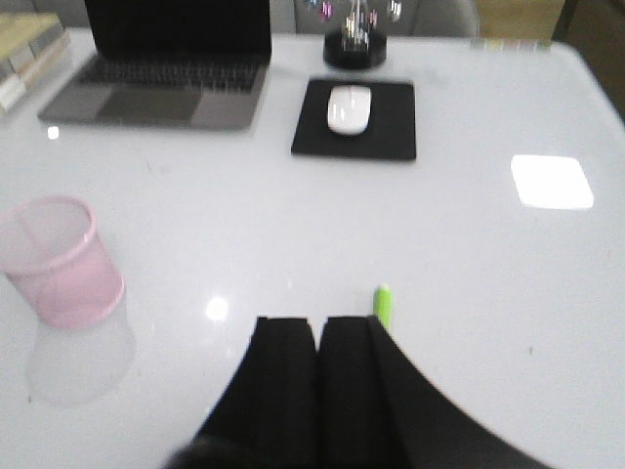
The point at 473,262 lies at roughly 49.7 cm from the camera.
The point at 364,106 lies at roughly 64.6 cm from the camera.
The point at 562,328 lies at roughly 44.5 cm from the camera.
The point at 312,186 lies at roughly 57.6 cm from the camera.
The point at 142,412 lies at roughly 39.8 cm from the camera.
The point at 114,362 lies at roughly 42.7 cm from the camera.
